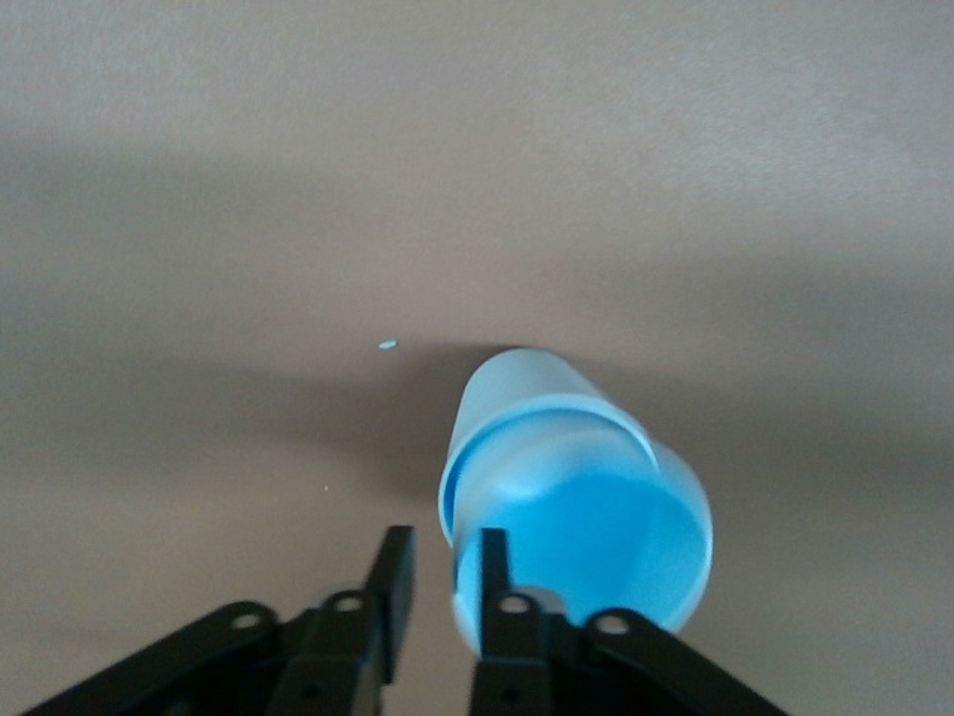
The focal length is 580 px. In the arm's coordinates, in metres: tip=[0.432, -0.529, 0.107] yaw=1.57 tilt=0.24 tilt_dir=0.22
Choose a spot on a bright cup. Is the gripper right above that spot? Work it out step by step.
Bright cup: at (601, 507)
Spot straight below the gripper: (445, 531)
Gap right in the picture ≈ 0.044 m
Gap up in the picture ≈ 0.022 m
Picture right, in the arm's axes = (cos(yaw), sin(yaw)) = (cos(1.57), sin(1.57)) = (0.001, 1.000)
Picture up, in the arm's axes = (-sin(yaw), cos(yaw)) = (-1.000, 0.001)
Move = gap right × picture right + gap up × picture up = 0.044 × (0.001, 1.000) + 0.022 × (-1.000, 0.001) = (-0.022, 0.044) m
Goal = tip + move = (0.432, -0.529) + (-0.022, 0.044) = (0.410, -0.485) m
Distance to move = √((-0.022)² + 0.044²) = 0.049 m
Lined up (within 0.02 m)? 0.049 ≥ 0.02, so no
